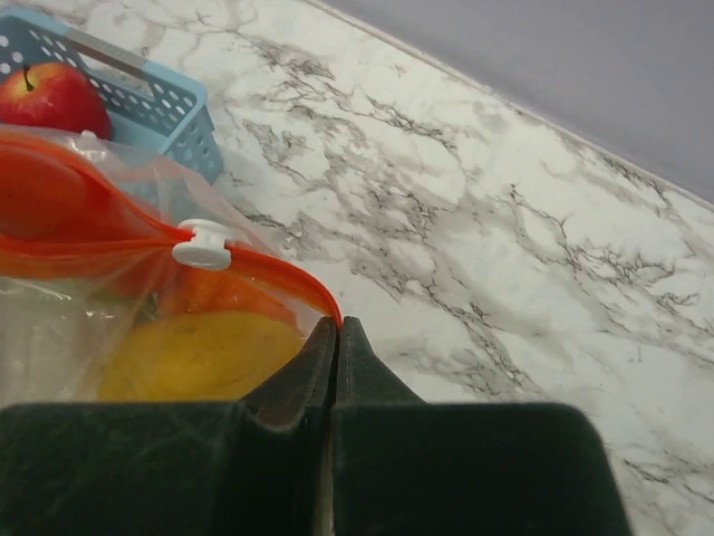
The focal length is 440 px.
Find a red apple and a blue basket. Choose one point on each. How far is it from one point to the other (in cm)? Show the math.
Red apple: pixel (50, 95), depth ≈ 34.6 cm
Blue basket: pixel (164, 117), depth ≈ 38.3 cm
Difference in the image plane ≈ 7.5 cm
Depth difference = 38.3 − 34.6 = 3.7 cm
Straight-line distance = √(difference in the image plane² + depth difference²) = √(7.5² + 3.7²) = 8.4 cm
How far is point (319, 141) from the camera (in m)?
0.412
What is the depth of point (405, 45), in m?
0.462
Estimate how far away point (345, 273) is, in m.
0.361
